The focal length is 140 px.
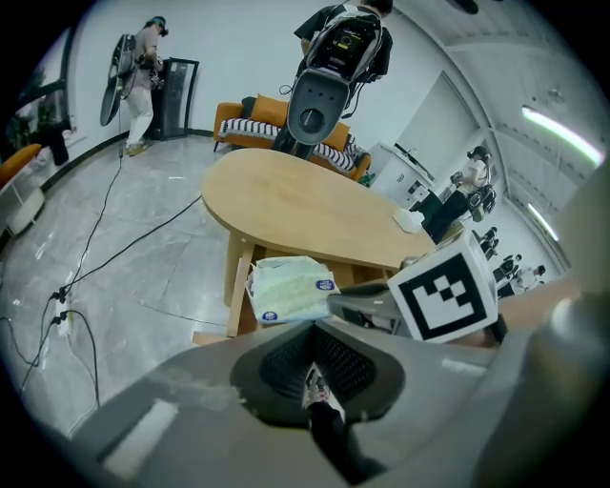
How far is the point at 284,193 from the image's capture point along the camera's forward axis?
0.318m

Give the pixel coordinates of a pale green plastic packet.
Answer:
(292, 290)

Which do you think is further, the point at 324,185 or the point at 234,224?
the point at 324,185

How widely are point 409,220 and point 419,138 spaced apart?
255.0 centimetres

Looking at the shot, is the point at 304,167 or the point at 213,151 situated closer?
the point at 304,167

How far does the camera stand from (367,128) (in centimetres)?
158.3

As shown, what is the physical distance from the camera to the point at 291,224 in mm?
258

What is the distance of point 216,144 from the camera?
3.945 feet

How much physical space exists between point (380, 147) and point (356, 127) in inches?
17.19

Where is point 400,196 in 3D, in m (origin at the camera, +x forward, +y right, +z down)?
(1.958, 1.440, -0.781)

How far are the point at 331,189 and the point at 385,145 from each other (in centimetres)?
194.9

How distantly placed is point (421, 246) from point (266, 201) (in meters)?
0.587

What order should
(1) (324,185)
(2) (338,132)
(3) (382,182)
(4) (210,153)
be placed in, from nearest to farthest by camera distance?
(1) (324,185) → (4) (210,153) → (2) (338,132) → (3) (382,182)

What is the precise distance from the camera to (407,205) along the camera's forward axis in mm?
2071

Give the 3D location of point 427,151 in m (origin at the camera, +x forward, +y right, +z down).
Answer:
(1.834, 2.111, -1.701)

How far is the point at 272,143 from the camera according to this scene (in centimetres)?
121.5

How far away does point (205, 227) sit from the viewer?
2.179 feet

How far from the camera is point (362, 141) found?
5.678 feet
